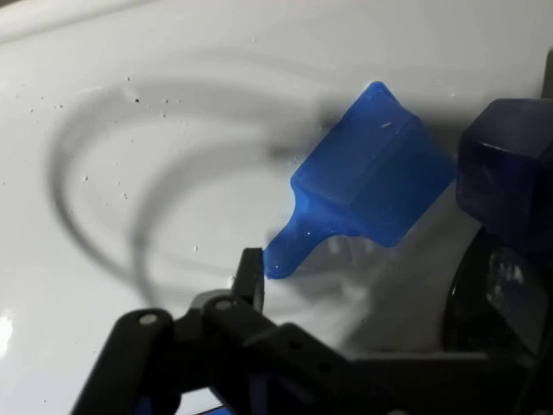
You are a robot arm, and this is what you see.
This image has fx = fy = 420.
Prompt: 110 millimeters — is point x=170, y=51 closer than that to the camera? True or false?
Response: False

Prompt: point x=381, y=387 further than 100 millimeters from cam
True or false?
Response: False

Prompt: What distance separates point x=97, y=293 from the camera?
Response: Approx. 227 millimeters

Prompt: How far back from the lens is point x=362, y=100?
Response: Approx. 235 millimeters

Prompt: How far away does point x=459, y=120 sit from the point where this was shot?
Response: Approx. 260 millimeters

